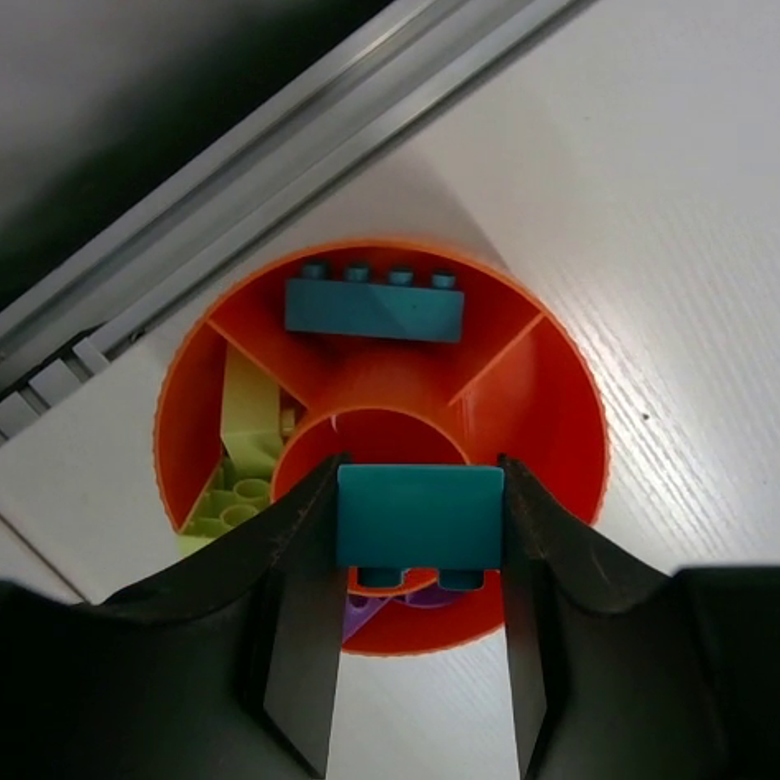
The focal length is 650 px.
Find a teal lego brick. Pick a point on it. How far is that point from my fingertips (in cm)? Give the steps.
Where the fingertips would meet: pixel (424, 467), depth ≈ 14.9 cm
Teal lego brick: pixel (405, 514), depth ≈ 12.5 cm
Ahead = object depth - fingertip depth = 12.5 - 14.9 = -2.4 cm
Right of the fingertips ≈ -0.3 cm
Down from the fingertips ≈ 0.6 cm
Distance = √(ahead² + right² + down²) = √((-2.4)² + (-0.3)² + 0.6²) = 2.5 cm
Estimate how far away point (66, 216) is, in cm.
41.7
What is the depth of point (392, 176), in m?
0.273
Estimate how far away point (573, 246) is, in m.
0.283
